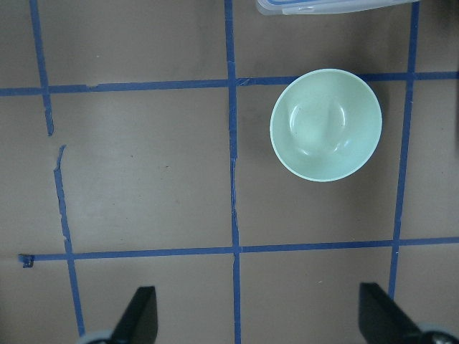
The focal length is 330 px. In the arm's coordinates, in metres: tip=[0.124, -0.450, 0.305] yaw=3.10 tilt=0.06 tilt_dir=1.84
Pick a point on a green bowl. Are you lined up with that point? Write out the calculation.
Green bowl: pixel (325, 125)
Spot straight below the gripper: (236, 177)
Error right in the image ≈ 0.122 m
Error up in the image ≈ 0.069 m
Image right, in the arm's axes = (cos(yaw), sin(yaw)) = (cos(3.10), sin(3.10)) = (-0.999, 0.042)
Image up, in the arm's axes = (-sin(yaw), cos(yaw)) = (-0.042, -0.999)
Move = error right · image right + error up · image up = 0.122 · (-0.999, 0.042) + 0.069 · (-0.042, -0.999) = (-0.125, -0.064) m
New position = tip + move = (0.124, -0.450) + (-0.125, -0.064) = (-0.001, -0.514) m
Length of the move = √((-0.125)² + (-0.064)²) = 0.140 m
Lined up (within 0.02 m)? 0.140 ≥ 0.02, so no
